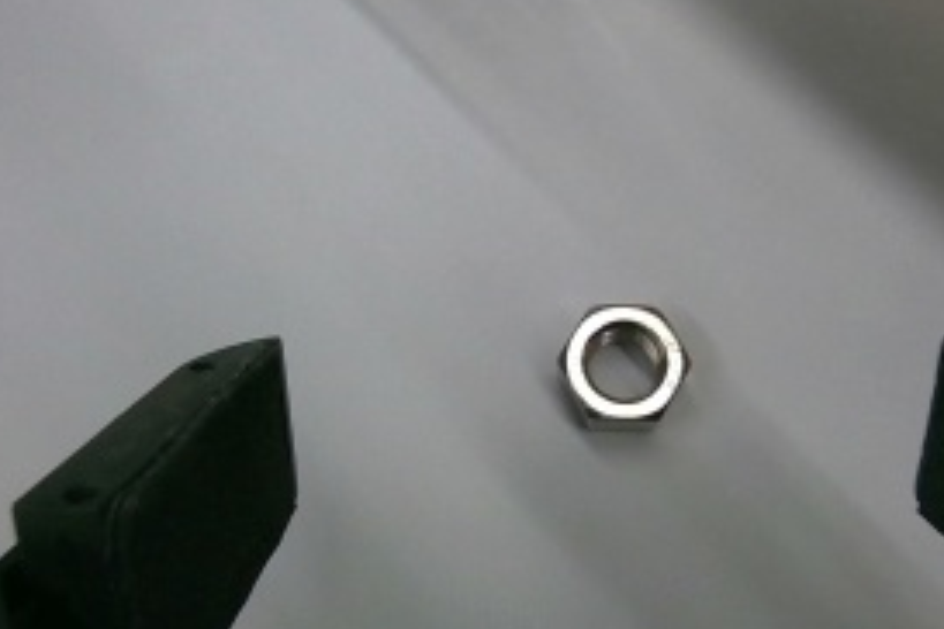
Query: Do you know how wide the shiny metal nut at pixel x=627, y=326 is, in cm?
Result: Width-wise, the shiny metal nut at pixel x=627, y=326 comes in at 2.2cm.
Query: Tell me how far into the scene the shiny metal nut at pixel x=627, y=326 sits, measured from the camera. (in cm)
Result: From the lens, the shiny metal nut at pixel x=627, y=326 is about 13.6cm away.
